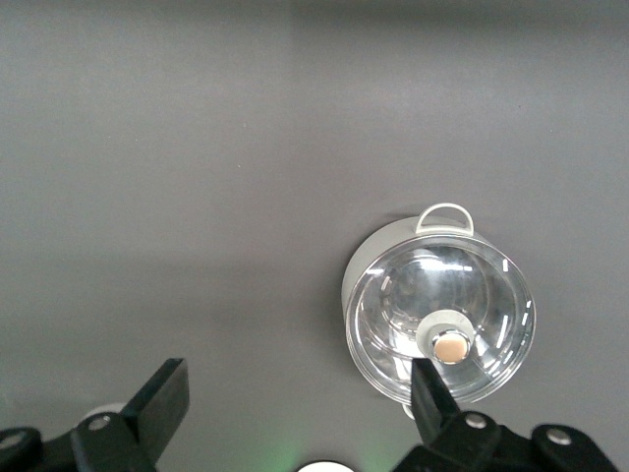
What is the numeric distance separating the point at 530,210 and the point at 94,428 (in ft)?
2.04

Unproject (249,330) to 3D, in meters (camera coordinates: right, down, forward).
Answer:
(-0.116, 0.159, 0.648)

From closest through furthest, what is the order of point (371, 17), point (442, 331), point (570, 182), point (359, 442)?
point (442, 331) → point (371, 17) → point (570, 182) → point (359, 442)

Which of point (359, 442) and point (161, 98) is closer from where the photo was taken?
point (161, 98)

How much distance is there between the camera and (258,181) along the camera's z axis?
591 mm

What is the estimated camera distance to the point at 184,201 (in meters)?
0.60

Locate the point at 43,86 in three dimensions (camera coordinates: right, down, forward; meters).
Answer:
(-0.418, -0.232, 0.576)

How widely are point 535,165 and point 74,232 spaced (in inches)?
29.05

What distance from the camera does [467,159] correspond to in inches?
22.37

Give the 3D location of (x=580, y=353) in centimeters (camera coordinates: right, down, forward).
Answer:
(43.8, 19.3, 62.7)

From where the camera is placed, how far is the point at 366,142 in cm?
57.0

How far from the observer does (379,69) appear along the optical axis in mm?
547

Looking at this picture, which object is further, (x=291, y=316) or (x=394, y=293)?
(x=291, y=316)

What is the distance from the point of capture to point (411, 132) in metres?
0.56

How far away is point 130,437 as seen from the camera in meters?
0.10

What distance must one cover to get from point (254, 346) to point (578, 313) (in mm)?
538

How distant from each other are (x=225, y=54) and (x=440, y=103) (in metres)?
0.32

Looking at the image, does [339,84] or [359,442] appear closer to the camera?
[339,84]

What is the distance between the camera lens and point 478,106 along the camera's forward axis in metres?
0.55

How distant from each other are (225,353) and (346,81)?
48.7 cm

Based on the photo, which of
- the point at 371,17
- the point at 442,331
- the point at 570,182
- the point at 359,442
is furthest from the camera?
the point at 359,442

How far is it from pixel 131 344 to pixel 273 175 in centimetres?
39.3

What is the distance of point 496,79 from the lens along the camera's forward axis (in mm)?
542
